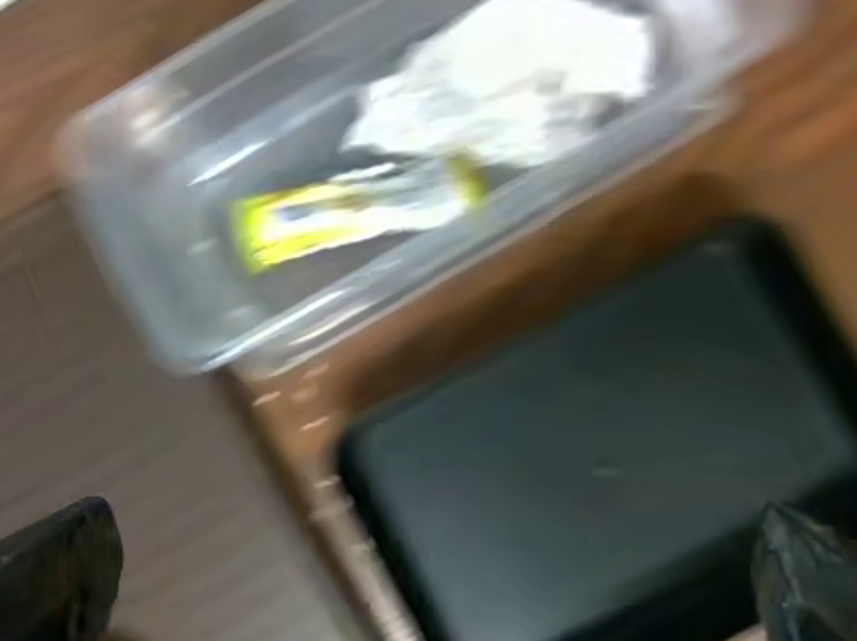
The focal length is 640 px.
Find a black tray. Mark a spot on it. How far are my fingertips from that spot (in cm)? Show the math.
Where the fingertips would meet: pixel (426, 559), depth ≈ 9.5 cm
Black tray: pixel (563, 481), depth ≈ 36.3 cm
Forward = object depth − fingertip depth = 36.3 − 9.5 = 26.8 cm
Right of the fingertips ≈ 7.7 cm
Down from the fingertips ≈ 5.5 cm
Distance = √(forward² + right² + down²) = √(26.8² + 7.7² + 5.5²) = 28.4 cm
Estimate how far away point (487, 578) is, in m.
0.361
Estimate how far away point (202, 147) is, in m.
0.363
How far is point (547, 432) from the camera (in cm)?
36.6
